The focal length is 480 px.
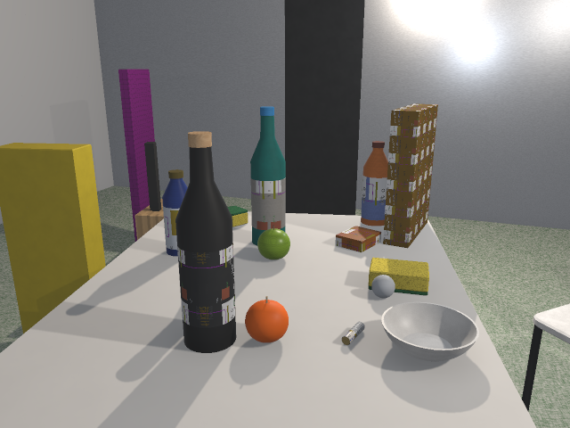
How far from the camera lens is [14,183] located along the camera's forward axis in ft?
6.54

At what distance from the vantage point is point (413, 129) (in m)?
0.99

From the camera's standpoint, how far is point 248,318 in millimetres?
683

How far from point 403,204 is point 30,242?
170.3 cm

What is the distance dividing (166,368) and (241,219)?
0.61 m

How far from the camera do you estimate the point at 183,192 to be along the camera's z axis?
38.92 inches

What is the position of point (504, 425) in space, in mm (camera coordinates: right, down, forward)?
(245, 236, 536)

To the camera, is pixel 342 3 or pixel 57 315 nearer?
pixel 57 315

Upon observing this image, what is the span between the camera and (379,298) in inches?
32.72

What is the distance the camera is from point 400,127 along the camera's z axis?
998 millimetres

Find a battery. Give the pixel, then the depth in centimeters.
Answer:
(353, 333), 69.8 centimeters

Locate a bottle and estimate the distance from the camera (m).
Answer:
[267,179], 1.020 m

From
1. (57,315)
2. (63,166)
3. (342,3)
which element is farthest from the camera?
(342,3)

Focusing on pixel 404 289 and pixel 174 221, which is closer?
pixel 404 289

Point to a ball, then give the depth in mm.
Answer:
(383, 286), 811 mm

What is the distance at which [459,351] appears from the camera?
0.62 metres

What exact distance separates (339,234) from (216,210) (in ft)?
1.61

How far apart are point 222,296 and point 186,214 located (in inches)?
4.87

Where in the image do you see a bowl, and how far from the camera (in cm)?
(429, 330), 71.6 cm

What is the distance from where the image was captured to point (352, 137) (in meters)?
2.41

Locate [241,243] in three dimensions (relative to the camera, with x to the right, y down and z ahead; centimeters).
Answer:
(-9.8, 6.7, 108.7)
